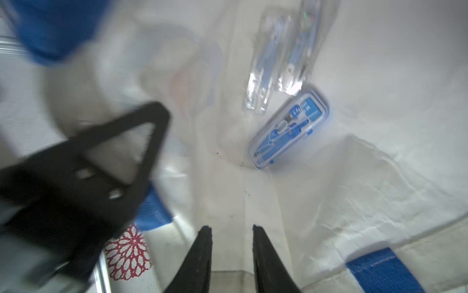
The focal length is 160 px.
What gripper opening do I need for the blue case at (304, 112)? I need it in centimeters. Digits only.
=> 5.0
